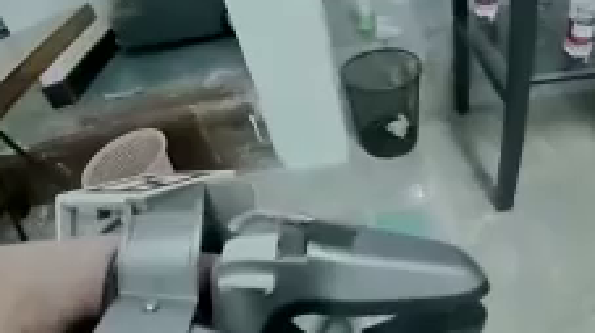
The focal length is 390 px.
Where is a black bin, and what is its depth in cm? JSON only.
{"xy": [381, 98], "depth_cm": 110.1}
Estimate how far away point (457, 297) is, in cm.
15.2
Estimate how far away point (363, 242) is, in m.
0.166
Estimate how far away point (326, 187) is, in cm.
121.6
